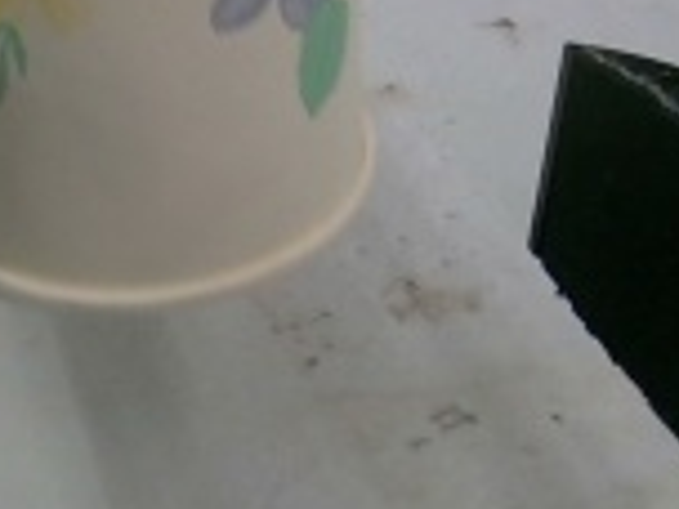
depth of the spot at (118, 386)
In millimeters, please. 207mm
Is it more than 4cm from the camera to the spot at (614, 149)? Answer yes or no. yes
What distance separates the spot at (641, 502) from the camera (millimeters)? 203mm
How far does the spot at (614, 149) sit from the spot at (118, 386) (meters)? 0.131m
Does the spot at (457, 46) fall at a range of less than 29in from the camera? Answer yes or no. yes
